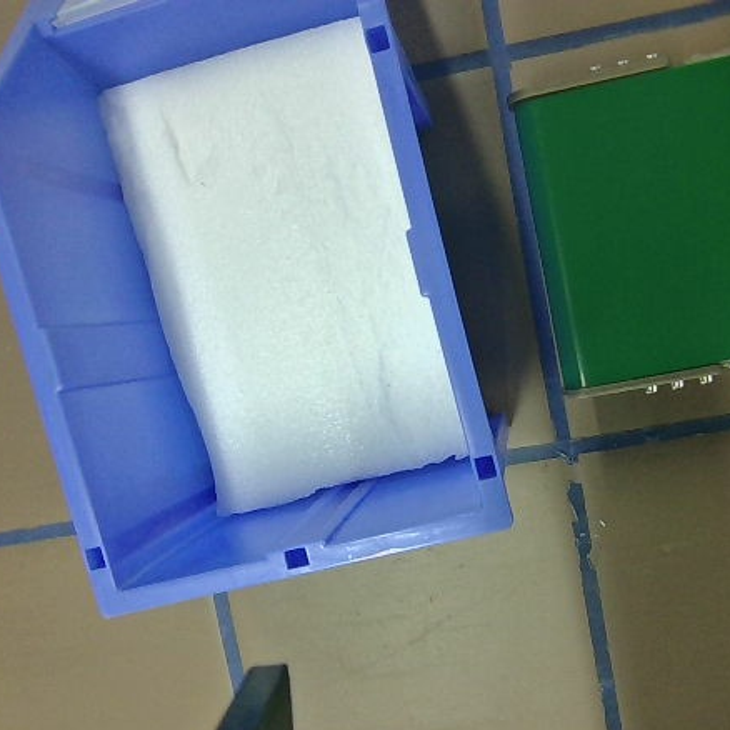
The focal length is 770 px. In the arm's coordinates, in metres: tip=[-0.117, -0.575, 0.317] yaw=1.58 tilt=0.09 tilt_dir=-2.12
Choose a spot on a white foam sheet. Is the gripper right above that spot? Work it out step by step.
White foam sheet: at (254, 157)
Where the gripper would land: (523, 459)
Offset right in the image: about -0.150 m
Offset up in the image: about 0.180 m
Image right, in the arm's axes = (cos(yaw), sin(yaw)) = (cos(1.58), sin(1.58)) = (-0.009, 1.000)
Image up, in the arm's axes = (-sin(yaw), cos(yaw)) = (-1.000, -0.009)
Move = offset right * image right + offset up * image up = -0.150 * (-0.009, 1.000) + 0.180 * (-1.000, -0.009) = (-0.179, -0.152) m
New position = tip + move = (-0.117, -0.575) + (-0.179, -0.152) = (-0.296, -0.727) m
Length of the move = sqrt((-0.179)^2 + (-0.152)^2) = 0.235 m
Lined up (within 0.02 m)? 0.235 >= 0.02, so no
